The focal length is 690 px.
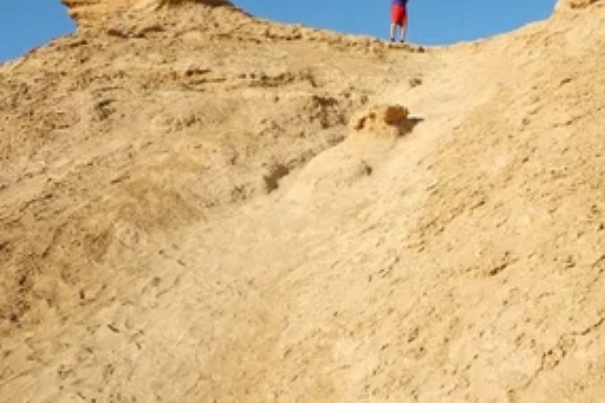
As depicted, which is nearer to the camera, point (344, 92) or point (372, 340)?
point (372, 340)

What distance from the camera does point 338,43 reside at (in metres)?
16.1

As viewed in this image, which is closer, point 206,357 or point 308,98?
point 206,357

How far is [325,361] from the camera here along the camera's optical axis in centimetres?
671

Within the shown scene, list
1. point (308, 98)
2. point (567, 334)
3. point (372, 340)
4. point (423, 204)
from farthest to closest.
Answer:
point (308, 98) > point (423, 204) > point (372, 340) > point (567, 334)

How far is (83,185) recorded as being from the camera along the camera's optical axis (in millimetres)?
10791

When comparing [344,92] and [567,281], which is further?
[344,92]

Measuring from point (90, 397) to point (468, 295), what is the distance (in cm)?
375

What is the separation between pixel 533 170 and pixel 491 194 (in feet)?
1.68

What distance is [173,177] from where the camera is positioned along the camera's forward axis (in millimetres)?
10753

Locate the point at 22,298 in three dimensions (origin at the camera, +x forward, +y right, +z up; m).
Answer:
(8.76, -3.22, -1.08)

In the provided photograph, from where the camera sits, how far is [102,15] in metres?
17.7

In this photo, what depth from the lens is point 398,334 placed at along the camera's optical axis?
6.33 m

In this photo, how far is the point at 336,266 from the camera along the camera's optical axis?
8.01 meters

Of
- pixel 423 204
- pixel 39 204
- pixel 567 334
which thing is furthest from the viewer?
pixel 39 204

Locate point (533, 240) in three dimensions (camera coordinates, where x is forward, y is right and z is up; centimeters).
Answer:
(618, 213, -37)

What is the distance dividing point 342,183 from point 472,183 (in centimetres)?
249

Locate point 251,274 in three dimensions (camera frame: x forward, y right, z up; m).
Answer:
(8.77, -0.59, -0.87)

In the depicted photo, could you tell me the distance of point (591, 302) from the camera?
5.34m

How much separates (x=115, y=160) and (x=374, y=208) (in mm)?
4793

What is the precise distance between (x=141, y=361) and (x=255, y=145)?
4.75 m

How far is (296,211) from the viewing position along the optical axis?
9.71 metres

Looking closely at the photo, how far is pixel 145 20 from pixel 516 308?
1308 cm
